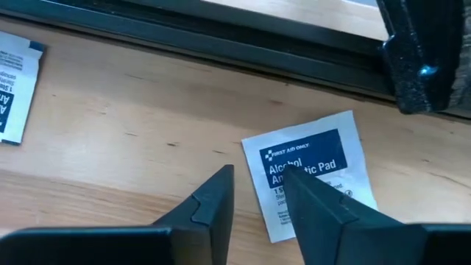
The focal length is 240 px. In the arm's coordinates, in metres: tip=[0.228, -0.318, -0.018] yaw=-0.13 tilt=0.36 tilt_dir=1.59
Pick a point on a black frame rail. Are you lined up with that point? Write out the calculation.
Black frame rail: at (220, 44)
Where the gripper would land: (261, 173)
Error right in the picture ≈ -0.017 m
Error up in the picture ≈ 0.052 m
Picture right, in the arm's axes = (cos(yaw), sin(yaw)) = (cos(-0.13), sin(-0.13)) = (0.992, -0.130)
Picture up, in the arm's axes = (-sin(yaw), cos(yaw)) = (0.130, 0.992)
Move = error right * picture right + error up * picture up = -0.017 * (0.992, -0.130) + 0.052 * (0.130, 0.992) = (-0.010, 0.054) m
New position = tip + move = (0.228, -0.318) + (-0.010, 0.054) = (0.218, -0.264) m
Length of the move = sqrt((-0.010)^2 + 0.054^2) = 0.055 m
Lined up (within 0.02 m)? 0.055 >= 0.02, so no
